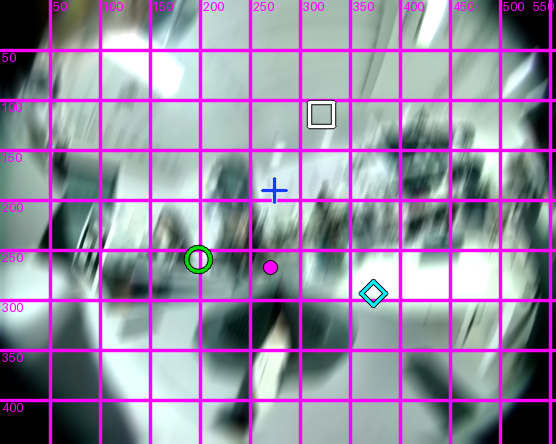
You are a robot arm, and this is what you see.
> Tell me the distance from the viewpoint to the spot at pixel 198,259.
The spot at pixel 198,259 lies at roughly 2.05 m from the camera.
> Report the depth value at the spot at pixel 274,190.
The distance from the camera to the spot at pixel 274,190 is 5.96 m.
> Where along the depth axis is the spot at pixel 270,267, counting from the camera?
The camera sees the spot at pixel 270,267 at a depth of 2.86 m.
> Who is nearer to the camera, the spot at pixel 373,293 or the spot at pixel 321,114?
Measured from the camera, the closer of the spot at pixel 373,293 and the spot at pixel 321,114 is the spot at pixel 373,293.
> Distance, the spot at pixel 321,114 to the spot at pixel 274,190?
In the real scene, the spot at pixel 321,114 and the spot at pixel 274,190 are separated by 4.31 m, point to point.
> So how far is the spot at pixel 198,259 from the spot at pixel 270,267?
Going straight from the spot at pixel 198,259 to the spot at pixel 270,267 covers 1.51 m.
